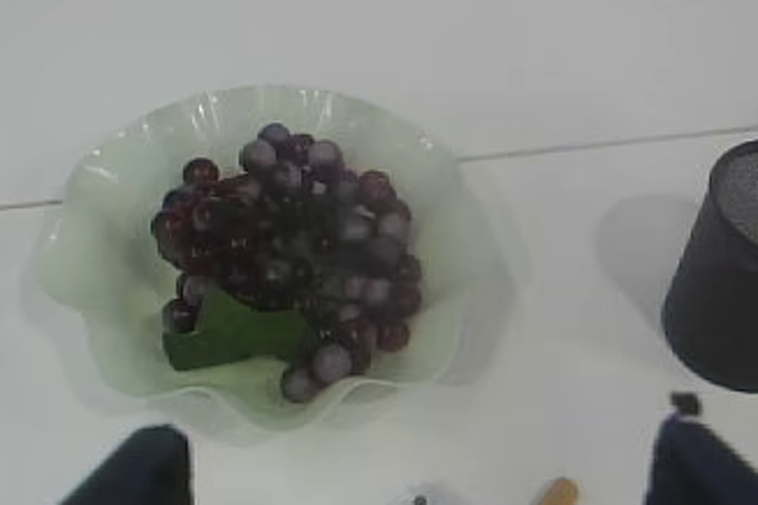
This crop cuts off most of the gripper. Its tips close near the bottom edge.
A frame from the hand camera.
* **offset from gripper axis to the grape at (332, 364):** 0.036 meters to the left / 0.191 meters down
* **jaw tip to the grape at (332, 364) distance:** 0.418 meters
